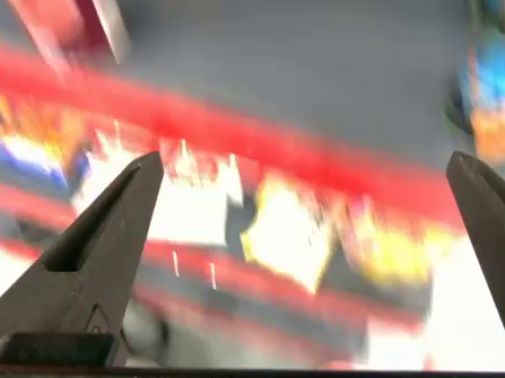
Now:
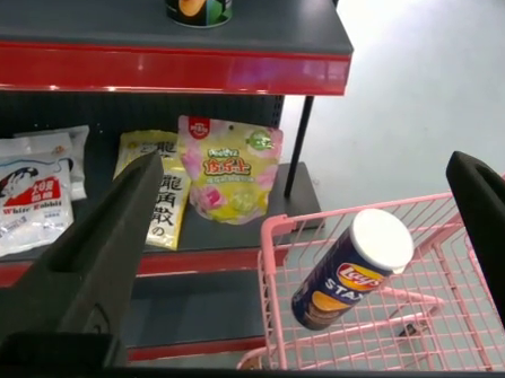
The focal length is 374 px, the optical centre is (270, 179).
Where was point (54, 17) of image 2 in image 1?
[304, 84]
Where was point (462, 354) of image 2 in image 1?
out of view
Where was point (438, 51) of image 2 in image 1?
out of view
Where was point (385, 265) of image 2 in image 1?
out of view
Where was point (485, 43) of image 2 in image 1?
out of view
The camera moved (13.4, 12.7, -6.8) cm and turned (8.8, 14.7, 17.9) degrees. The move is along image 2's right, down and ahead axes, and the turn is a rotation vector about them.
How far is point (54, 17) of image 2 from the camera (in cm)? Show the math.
In image 1: (304, 84)
Lens distortion: small
With the camera's turn undone = (304, 84) rotated by (-8.8, -14.7, -17.9) degrees = (187, 151)
Disparity in y = 151 - 17 = 134 px
Pixels from centre = 151 - 179 = -28 px
Depth = (focal length × move down - pixels from centre × move ahead) / disparity = (374 × 12.7 - (-28) × (-6.8)) / 134 = (4749.8 - 190.4) / 134 = 4559.4 / 134 = 34.0 cm
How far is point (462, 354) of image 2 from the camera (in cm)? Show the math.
In image 1: out of view, so can't triangulate
Depth ≈ 108.4 cm
